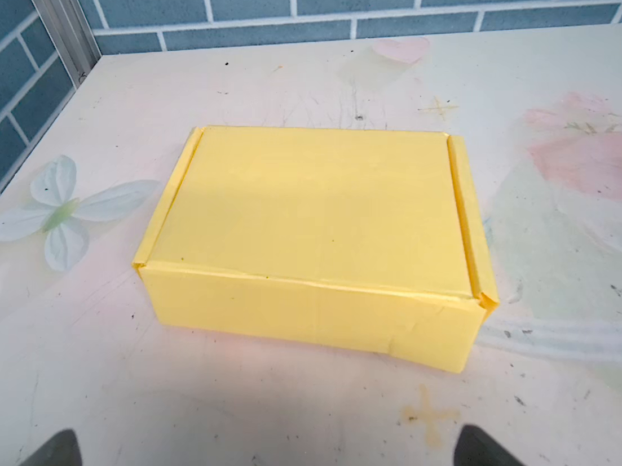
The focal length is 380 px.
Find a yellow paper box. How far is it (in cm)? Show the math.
Pixel: (314, 235)
Opposite edges: (158, 204), (488, 259)
Apparent size = √((488 - 158)² + (259 - 204)²) = 335 px
True size ≈ 15.7 cm
Distance from the camera = focal length · true size / apparent size = 380 · 15.7 / 335 = 17.8 cm
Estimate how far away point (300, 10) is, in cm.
40.7
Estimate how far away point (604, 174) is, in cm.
23.8
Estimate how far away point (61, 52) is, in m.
0.441
